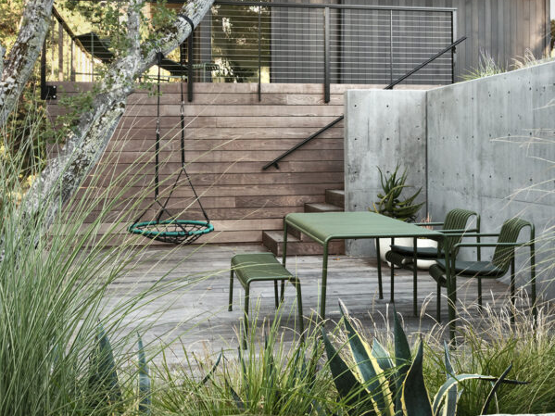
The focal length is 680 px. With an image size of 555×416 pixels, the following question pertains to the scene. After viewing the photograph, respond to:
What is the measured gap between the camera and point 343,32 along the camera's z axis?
10.6m

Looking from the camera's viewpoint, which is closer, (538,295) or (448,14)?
(538,295)

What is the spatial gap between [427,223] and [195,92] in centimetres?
423

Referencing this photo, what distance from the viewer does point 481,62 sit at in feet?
37.0

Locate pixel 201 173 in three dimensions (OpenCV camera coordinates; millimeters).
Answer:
(-919, -422, 8285)

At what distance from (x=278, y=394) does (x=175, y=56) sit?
36.4ft

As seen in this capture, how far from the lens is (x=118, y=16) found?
6278mm

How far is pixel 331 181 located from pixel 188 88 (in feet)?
7.11

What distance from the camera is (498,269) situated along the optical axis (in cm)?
411

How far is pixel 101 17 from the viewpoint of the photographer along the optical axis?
6.83 metres

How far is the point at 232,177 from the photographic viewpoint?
8.45 m

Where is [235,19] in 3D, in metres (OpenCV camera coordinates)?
(-0.67, -3.01, 10.72)

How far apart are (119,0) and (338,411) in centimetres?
633

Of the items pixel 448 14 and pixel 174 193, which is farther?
pixel 448 14

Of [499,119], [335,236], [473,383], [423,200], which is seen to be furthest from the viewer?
[423,200]

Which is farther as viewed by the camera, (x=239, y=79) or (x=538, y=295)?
(x=239, y=79)

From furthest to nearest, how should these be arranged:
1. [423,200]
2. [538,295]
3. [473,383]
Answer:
[423,200] → [538,295] → [473,383]

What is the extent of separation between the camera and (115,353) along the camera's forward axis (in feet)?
6.40

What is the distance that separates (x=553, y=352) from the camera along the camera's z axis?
2.08 meters

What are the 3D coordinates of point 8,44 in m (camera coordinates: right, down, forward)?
(-4.62, -2.83, 11.69)

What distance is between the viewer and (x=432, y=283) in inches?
242

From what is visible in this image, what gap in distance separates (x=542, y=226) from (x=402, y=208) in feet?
7.41

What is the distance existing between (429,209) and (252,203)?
7.16ft
